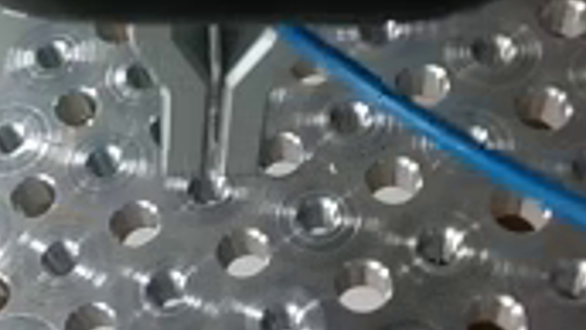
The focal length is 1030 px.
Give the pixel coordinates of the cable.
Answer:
(560, 195)

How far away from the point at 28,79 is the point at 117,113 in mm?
21

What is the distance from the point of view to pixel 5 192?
186 millimetres

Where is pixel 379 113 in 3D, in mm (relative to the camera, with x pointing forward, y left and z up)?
(188, -15, 9)

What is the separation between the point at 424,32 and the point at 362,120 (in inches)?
0.87

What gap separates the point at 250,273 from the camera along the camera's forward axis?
17.6 cm

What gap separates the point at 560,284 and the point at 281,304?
43 millimetres

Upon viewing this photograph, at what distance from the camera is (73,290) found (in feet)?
0.576

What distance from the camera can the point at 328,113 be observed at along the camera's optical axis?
188mm

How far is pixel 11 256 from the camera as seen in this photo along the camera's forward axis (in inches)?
7.05

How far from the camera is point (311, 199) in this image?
0.594 ft

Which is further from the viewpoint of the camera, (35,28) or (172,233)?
(35,28)

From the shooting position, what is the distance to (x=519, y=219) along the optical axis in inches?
7.06

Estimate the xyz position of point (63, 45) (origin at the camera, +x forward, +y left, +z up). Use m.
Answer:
(0.202, 0.045, 0.024)

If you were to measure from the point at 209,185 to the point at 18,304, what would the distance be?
39 mm

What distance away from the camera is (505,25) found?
0.196 meters
